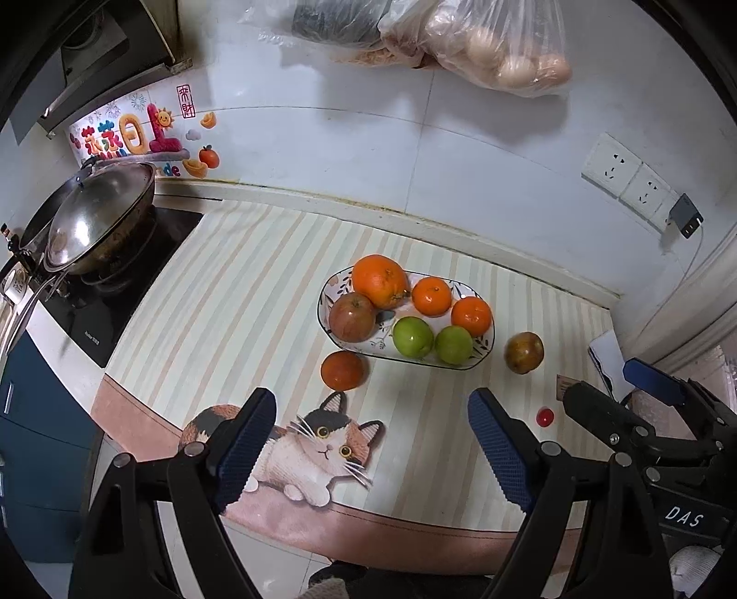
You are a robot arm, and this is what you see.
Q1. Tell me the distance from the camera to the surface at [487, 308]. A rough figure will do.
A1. 40 cm

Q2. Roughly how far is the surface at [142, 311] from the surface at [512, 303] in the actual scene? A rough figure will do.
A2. 69 cm

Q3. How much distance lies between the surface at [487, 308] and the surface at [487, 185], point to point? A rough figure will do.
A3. 20 cm

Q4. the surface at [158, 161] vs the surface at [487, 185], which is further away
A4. the surface at [158, 161]

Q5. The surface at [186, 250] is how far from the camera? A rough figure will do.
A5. 48 cm

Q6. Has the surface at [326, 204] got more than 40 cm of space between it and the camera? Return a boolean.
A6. true

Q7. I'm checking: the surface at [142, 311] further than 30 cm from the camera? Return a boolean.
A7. true

